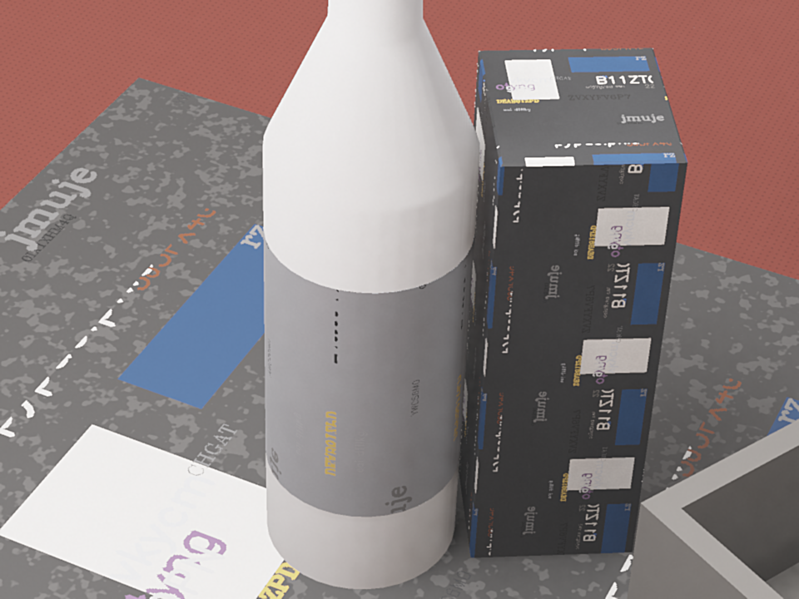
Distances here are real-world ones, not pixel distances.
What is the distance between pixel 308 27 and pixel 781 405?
1.969 metres

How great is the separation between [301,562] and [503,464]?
9.0 centimetres

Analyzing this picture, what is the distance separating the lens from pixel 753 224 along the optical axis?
8.389ft

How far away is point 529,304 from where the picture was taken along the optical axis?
787 millimetres

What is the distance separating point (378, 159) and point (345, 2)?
54 millimetres

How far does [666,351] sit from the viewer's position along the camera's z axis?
0.971 metres

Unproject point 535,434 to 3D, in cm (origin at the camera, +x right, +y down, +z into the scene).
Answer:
(5.1, 5.1, 82.9)

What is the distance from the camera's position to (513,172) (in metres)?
0.749

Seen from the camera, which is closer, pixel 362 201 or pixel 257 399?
pixel 362 201

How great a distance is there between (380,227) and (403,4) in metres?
0.077

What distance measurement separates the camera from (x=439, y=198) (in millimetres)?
744

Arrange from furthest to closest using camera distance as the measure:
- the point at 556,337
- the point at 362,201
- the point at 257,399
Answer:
the point at 257,399 → the point at 556,337 → the point at 362,201

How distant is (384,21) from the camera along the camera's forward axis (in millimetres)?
716

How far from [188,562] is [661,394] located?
223 millimetres

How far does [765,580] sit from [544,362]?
0.137m

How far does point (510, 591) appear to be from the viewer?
85.7cm

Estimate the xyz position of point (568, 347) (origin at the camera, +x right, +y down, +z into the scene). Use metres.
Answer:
(0.062, 0.018, 0.802)

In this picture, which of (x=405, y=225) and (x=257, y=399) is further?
(x=257, y=399)

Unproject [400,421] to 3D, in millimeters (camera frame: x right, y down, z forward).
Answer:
(0, 45, 802)

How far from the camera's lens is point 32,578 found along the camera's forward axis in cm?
85.4

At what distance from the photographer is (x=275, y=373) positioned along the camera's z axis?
81.1cm

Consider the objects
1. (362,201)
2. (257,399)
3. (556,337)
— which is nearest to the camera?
(362,201)

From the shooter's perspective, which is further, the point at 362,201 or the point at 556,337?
the point at 556,337
